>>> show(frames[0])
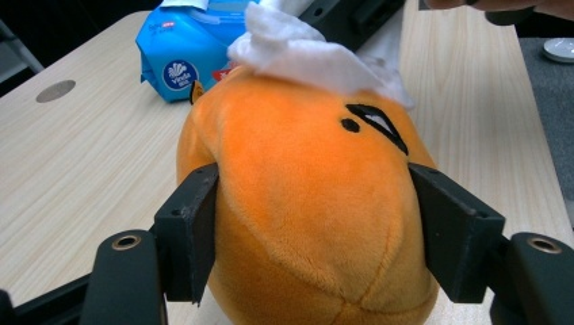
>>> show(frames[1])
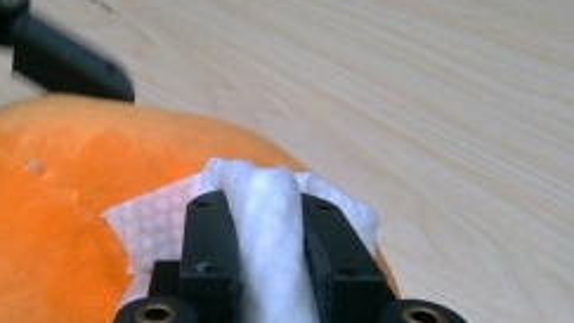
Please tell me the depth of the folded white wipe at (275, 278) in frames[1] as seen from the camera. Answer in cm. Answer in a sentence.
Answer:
It's 8.3 centimetres away.
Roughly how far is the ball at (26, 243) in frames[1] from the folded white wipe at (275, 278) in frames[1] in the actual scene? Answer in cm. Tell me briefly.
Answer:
approx 4.9 centimetres
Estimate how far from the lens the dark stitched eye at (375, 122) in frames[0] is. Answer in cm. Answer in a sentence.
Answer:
The camera is 10.4 centimetres from the dark stitched eye at (375, 122) in frames[0].
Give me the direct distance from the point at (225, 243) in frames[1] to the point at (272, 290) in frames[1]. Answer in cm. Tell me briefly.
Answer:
Around 1.1 centimetres.
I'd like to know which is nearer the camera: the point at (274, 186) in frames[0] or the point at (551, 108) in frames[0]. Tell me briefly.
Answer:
The point at (274, 186) in frames[0].
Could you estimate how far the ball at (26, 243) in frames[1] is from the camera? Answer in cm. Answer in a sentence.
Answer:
The ball at (26, 243) in frames[1] sits about 9.2 centimetres away.
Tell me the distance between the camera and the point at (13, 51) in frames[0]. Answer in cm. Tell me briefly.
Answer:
Looks like 155.1 centimetres.
